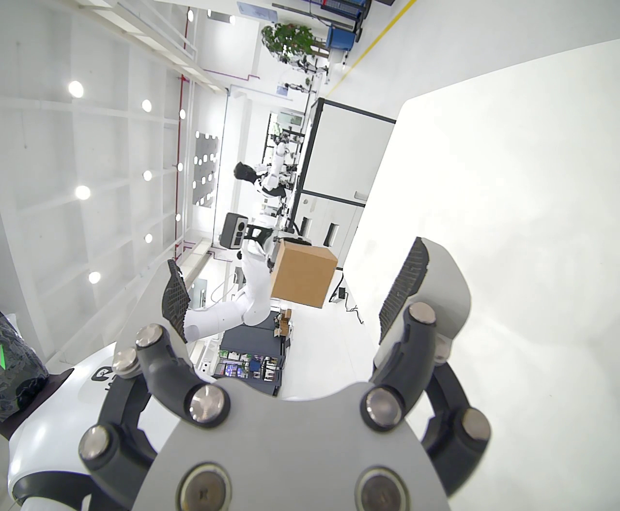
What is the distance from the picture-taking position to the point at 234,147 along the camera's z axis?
6469 mm

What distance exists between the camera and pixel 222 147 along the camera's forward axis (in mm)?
6458

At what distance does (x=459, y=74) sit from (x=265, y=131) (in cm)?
581.4

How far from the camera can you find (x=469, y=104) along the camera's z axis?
408mm

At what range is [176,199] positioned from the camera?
619.5cm

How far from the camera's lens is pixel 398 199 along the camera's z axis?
594mm

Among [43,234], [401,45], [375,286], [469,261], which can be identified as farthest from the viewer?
[43,234]

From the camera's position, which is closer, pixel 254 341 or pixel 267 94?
pixel 254 341

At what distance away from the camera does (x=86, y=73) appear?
3161 mm

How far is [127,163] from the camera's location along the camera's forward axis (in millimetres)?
4300

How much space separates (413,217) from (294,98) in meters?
6.921

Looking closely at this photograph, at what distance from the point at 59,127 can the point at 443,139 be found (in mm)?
4569

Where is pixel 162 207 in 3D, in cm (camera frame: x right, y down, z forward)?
(-320.8, -87.4, 547.2)

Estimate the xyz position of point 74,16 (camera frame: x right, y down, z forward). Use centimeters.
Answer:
(-300.2, -309.2, 272.5)

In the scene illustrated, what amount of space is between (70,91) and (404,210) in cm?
464.6

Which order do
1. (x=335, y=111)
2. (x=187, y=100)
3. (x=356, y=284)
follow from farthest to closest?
1. (x=187, y=100)
2. (x=335, y=111)
3. (x=356, y=284)

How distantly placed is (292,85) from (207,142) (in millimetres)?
2723

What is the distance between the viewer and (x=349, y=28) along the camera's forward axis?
4.148m

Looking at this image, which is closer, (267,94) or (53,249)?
(53,249)

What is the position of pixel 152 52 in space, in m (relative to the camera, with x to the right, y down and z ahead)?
(-2.724, -3.640, 4.172)

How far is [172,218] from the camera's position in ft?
20.138

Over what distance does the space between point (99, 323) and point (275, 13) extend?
6.818m
